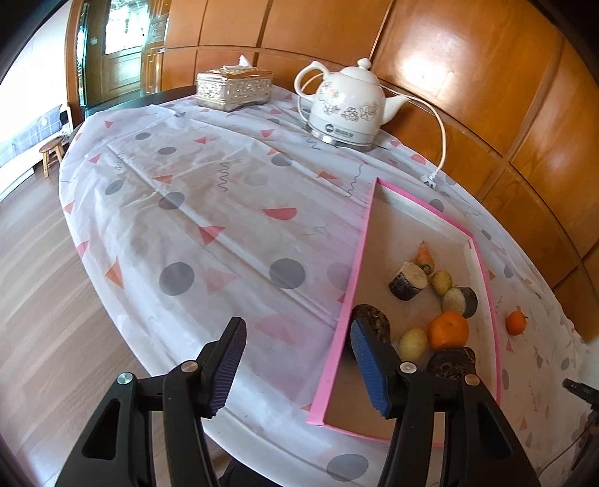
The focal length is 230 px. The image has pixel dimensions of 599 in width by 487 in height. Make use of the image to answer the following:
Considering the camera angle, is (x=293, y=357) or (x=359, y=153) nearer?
(x=293, y=357)

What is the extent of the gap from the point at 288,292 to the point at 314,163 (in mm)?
228

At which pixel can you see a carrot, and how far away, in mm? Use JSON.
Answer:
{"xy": [424, 255], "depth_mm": 227}

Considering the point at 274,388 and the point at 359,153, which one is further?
the point at 359,153

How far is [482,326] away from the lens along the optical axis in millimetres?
200

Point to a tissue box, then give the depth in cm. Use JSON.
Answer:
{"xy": [234, 89], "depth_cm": 39.8}

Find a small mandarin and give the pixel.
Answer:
(516,322)

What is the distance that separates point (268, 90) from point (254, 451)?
682 millimetres

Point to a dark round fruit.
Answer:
[376,324]

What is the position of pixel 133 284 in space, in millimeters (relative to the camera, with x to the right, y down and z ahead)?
(-144, 21, 164)

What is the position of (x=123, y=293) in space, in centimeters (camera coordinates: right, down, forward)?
(-15.7, 3.0, 16.3)

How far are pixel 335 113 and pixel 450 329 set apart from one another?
0.39 metres

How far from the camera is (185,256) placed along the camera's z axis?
18.1 cm

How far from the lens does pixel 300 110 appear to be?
0.45 m

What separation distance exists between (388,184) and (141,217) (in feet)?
1.01

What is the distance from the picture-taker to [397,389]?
6.7 centimetres

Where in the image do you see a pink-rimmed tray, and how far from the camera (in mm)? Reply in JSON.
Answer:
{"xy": [358, 259], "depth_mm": 188}

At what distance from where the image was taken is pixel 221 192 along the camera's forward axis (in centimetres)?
24.4

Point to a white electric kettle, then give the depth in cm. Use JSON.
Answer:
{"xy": [346, 108], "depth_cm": 34.6}

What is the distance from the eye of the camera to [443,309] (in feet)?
0.67

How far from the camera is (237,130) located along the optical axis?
1.189 feet

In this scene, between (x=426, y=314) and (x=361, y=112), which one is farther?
(x=361, y=112)

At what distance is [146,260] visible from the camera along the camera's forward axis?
171 millimetres
